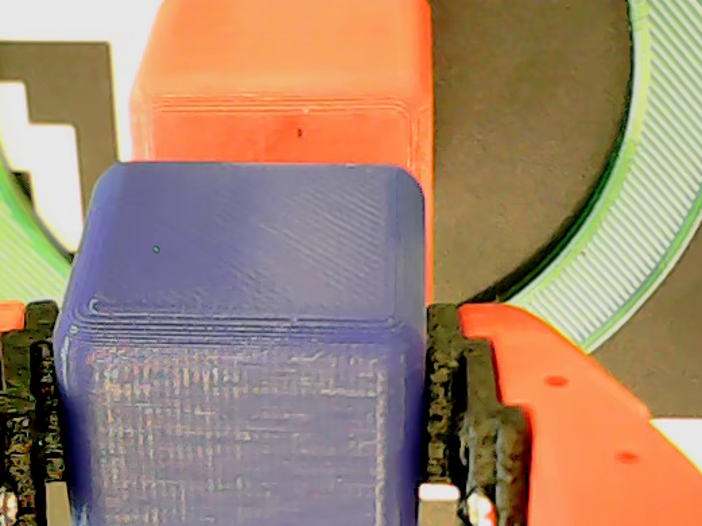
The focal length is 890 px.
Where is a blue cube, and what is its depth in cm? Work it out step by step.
Position in the image: (240, 331)
Edges: (60, 381), (422, 387)
Size in the image = sqrt((422 - 60)^2 + (387 - 381)^2) = 362 px
True size: about 4.6 cm
Depth = focal length * true size / size in the image = 890 * 4.6 / 362 = 11.3 cm
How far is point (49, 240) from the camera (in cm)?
21.9
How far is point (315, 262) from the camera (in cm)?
11.8
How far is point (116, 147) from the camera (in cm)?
21.2
